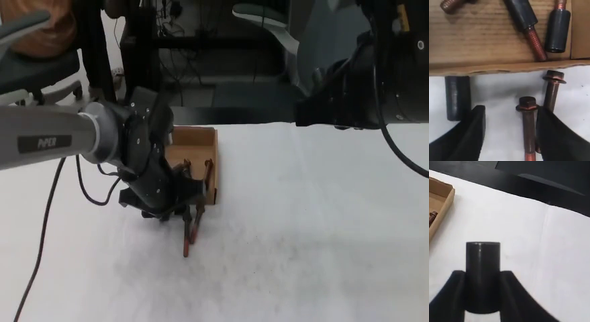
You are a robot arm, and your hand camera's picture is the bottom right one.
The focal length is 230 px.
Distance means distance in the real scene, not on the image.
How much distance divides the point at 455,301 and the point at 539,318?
0.100 feet

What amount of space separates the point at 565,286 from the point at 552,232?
11.6 centimetres

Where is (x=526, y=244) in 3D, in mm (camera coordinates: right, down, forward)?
(33, 6, 483)

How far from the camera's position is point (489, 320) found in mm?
399

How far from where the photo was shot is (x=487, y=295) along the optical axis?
4.48 inches

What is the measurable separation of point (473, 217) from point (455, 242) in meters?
0.071

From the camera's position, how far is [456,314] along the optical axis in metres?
0.087

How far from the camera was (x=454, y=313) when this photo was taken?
0.080 meters

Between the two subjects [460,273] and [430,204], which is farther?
[430,204]

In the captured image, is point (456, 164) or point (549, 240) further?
point (456, 164)

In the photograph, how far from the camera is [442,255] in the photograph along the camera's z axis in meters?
0.435

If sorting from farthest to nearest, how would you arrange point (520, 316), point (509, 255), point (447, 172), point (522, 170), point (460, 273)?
point (522, 170), point (447, 172), point (509, 255), point (460, 273), point (520, 316)

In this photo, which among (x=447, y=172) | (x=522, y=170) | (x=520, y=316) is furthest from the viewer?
(x=522, y=170)

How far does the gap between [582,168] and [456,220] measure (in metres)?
0.807

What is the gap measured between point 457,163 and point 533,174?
51.7 cm

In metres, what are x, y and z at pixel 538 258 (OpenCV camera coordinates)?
(0.055, 0.033, 0.472)

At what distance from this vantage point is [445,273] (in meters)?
0.420

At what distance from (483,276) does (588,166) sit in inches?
44.17

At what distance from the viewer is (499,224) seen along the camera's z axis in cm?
49.3

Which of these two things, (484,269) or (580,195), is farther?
(580,195)

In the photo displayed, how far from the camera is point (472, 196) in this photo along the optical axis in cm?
51.3

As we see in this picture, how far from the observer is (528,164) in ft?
3.395

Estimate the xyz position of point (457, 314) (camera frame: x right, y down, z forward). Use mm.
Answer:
(-20, 27, 88)
